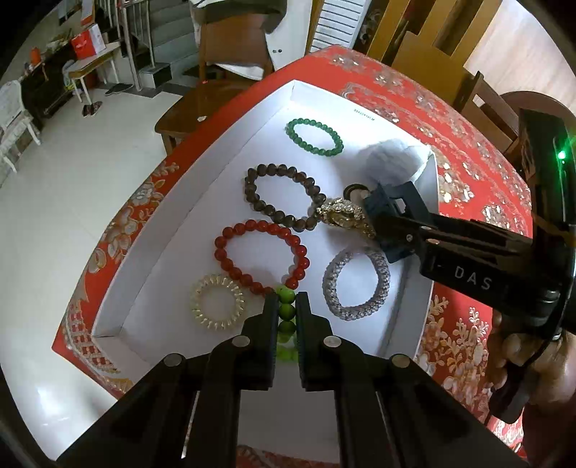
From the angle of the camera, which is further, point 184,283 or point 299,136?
point 299,136

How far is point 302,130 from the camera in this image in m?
0.23

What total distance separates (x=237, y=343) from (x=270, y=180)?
0.15 metres

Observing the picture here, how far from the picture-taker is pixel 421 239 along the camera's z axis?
11.6cm

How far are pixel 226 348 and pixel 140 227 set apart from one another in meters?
0.15

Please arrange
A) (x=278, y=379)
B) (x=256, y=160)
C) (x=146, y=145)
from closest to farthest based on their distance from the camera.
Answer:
(x=278, y=379) → (x=256, y=160) → (x=146, y=145)

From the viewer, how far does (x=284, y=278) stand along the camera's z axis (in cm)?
16.3

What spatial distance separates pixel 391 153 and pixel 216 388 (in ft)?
0.77

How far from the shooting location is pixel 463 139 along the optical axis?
354mm

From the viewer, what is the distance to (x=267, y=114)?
22.1cm

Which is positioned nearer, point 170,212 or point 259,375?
point 259,375

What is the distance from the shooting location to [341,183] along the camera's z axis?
208 mm

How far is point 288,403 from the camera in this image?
0.13 meters

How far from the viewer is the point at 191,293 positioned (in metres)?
0.15

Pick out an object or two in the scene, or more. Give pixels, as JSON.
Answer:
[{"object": "red floral tablecloth", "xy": [468, 136]}, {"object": "silver crystal bracelet", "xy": [356, 284]}, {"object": "gold chain", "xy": [343, 215]}, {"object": "gold spiral hair tie", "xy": [216, 306]}, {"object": "lime-green bead bracelet", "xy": [287, 317]}, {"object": "brown bead bracelet", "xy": [284, 196]}]

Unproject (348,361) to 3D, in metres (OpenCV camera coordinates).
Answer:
(0.021, 0.042, 0.067)

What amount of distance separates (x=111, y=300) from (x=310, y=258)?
154mm

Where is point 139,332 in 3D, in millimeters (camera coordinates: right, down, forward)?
(-113, 68, 129)
